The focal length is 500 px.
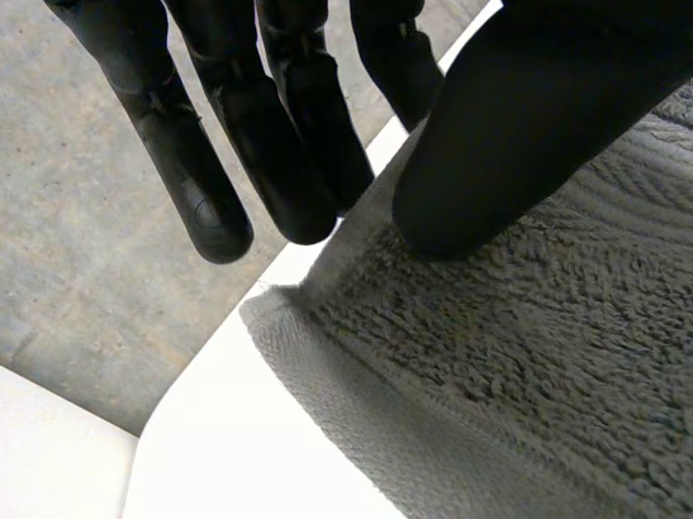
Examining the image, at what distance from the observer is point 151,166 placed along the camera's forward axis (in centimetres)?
54.1

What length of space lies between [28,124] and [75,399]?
300 mm

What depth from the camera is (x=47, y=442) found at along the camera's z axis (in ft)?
1.579

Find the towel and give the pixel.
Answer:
[566,358]

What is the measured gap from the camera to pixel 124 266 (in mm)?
558

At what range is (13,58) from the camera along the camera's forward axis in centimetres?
47.5

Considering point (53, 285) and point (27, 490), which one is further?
point (53, 285)

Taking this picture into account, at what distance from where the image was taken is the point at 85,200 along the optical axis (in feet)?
1.731

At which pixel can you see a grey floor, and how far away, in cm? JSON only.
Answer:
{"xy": [60, 232], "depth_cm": 52.6}

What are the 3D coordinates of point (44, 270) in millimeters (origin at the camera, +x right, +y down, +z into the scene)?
(-315, 11, 530)

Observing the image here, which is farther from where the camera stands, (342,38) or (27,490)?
(342,38)

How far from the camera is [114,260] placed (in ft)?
1.811

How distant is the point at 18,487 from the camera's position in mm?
415

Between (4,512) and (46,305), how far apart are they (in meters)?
0.217

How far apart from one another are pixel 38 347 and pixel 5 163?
19.6 cm

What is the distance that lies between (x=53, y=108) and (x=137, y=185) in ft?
0.345

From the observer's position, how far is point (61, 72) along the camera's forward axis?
0.491 m

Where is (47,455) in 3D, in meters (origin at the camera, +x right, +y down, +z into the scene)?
(-0.274, 0.180, 0.467)
